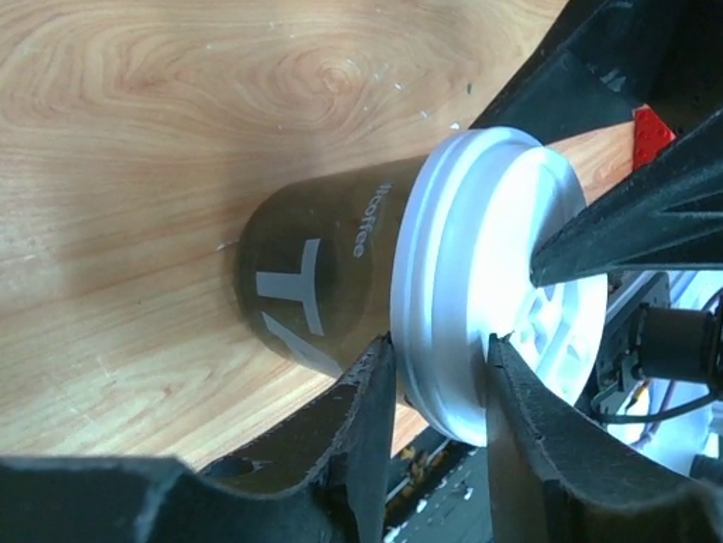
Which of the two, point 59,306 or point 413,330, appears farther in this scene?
point 59,306

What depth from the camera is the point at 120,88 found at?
18.5cm

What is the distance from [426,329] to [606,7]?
11.3 centimetres

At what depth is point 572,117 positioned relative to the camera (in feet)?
0.655

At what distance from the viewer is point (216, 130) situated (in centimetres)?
20.8

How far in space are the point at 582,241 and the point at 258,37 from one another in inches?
5.27

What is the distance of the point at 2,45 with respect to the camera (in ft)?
0.536

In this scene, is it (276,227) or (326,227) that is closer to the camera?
(326,227)

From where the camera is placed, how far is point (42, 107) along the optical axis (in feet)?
0.560

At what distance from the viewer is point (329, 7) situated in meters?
0.242

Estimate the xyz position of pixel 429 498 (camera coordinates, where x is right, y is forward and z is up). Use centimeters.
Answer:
(3.5, 30.4, -11.4)

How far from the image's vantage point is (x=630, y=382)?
49.5 cm

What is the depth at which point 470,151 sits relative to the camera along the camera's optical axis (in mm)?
144

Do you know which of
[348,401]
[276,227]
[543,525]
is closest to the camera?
[543,525]

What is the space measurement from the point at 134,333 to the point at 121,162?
0.050 metres

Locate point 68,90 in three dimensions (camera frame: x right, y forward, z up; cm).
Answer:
(-7.8, 17.5, 4.8)

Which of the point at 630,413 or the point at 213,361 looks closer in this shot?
the point at 213,361

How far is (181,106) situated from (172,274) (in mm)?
52

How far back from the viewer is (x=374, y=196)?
162 mm

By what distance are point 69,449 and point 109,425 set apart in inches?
0.45

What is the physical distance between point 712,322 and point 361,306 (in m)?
0.415

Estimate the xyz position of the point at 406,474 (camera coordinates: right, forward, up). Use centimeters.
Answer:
(2.3, 30.2, -10.1)

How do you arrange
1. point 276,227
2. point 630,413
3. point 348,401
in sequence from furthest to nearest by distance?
point 630,413, point 276,227, point 348,401
